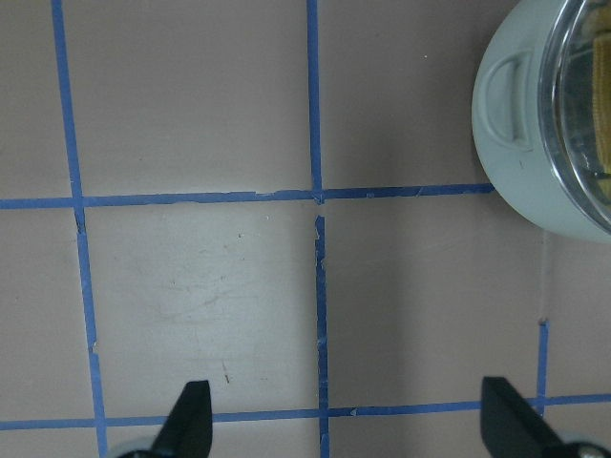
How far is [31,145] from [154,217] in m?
0.136

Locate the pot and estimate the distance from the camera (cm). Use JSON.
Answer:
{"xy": [521, 144], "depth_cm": 32.6}

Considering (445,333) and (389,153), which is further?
(445,333)

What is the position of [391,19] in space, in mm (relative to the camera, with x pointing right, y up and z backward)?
(81, 204, -426)

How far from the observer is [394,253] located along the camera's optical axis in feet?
1.511

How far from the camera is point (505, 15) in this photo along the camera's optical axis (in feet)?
1.407

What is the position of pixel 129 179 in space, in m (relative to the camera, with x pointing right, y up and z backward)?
(-0.178, 0.051, -0.442)

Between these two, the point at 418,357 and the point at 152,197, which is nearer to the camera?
the point at 152,197

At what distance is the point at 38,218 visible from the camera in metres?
0.445

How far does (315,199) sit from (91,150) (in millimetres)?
227

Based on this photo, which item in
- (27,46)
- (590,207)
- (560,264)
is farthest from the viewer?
(560,264)

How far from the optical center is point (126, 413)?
0.478m

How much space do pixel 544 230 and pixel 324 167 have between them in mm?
240

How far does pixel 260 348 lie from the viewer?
0.471 m

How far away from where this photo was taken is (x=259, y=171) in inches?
17.48

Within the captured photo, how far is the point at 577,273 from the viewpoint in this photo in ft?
1.539

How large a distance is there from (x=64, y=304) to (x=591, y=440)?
1.957 feet

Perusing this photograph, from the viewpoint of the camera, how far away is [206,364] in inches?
18.59
